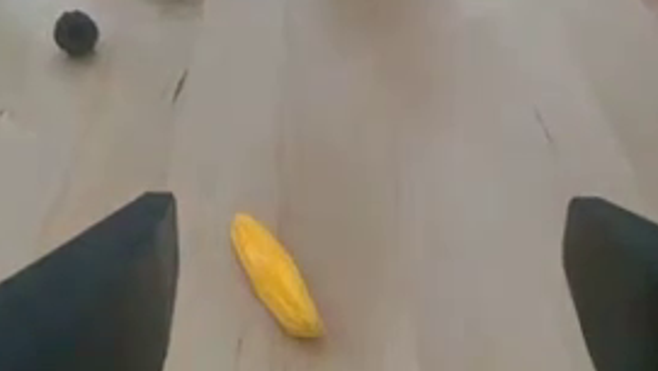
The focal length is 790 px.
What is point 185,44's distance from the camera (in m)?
0.424

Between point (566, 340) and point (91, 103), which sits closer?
point (566, 340)

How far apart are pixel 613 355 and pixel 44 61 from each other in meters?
0.390

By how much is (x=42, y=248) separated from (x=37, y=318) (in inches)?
10.43

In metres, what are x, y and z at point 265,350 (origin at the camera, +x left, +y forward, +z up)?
(0.022, 0.272, -0.055)

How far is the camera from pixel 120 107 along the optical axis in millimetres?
387

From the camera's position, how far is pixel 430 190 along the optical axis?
1.060ft

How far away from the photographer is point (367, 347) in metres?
0.269

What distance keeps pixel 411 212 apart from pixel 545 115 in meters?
0.085

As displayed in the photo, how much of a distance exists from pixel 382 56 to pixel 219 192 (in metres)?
0.120

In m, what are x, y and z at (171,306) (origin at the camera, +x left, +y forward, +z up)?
(0.020, 0.100, -0.015)

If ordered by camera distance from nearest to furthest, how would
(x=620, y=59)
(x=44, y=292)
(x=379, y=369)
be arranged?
1. (x=44, y=292)
2. (x=379, y=369)
3. (x=620, y=59)

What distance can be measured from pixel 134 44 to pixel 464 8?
7.24 inches

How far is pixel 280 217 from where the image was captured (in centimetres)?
31.9

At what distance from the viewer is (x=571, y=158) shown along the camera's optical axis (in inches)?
12.98

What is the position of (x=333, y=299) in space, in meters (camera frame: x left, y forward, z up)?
(-0.001, 0.285, -0.040)

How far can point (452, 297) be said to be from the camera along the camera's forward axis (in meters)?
0.283

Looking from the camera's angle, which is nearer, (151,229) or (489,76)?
(151,229)

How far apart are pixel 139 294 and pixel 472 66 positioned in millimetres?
321

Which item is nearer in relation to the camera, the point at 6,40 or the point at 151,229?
the point at 151,229

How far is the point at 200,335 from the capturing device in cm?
27.8

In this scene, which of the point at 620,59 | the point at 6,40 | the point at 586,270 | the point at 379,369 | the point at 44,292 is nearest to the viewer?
the point at 44,292

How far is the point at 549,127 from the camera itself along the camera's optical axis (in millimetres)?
347
